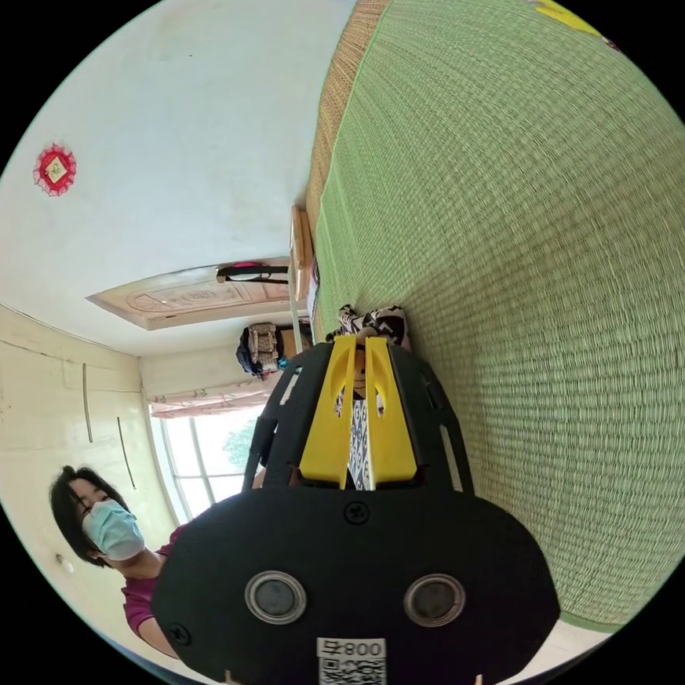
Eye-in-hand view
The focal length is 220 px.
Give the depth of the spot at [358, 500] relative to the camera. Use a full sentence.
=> From the viewpoint of this photo, the spot at [358, 500] is 47 mm away.
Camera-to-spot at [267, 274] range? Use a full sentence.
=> In this image, the depth of the spot at [267, 274] is roughly 1365 mm.
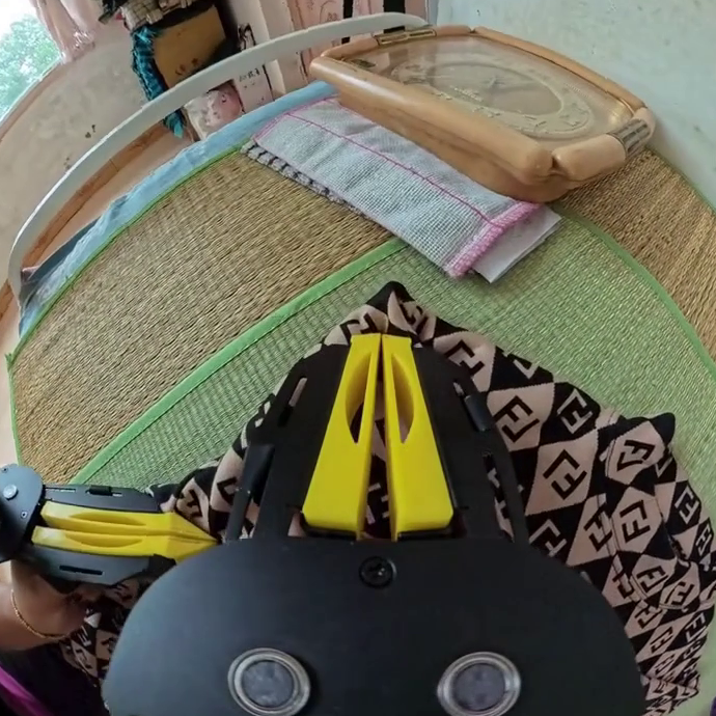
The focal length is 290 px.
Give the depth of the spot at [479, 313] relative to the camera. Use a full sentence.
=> From the viewpoint of this photo, the spot at [479, 313] is 192 mm away.
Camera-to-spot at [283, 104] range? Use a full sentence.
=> In this image, the depth of the spot at [283, 104] is roughly 340 mm.
